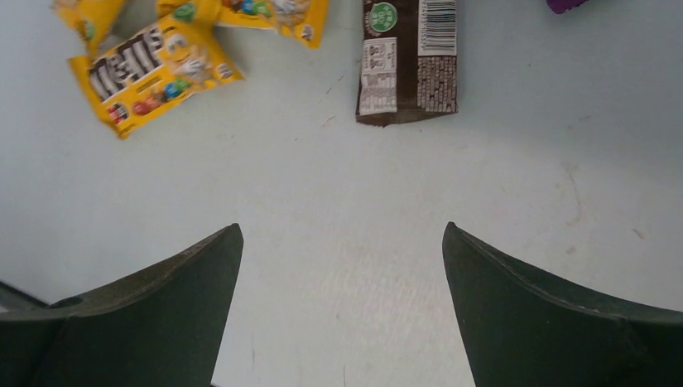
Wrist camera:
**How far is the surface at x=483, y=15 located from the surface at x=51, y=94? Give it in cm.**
34.0 cm

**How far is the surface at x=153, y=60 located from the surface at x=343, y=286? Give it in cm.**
20.2 cm

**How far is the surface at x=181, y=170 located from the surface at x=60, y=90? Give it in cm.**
12.8 cm

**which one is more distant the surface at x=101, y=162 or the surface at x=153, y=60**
the surface at x=101, y=162

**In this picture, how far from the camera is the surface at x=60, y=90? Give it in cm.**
29.6 cm

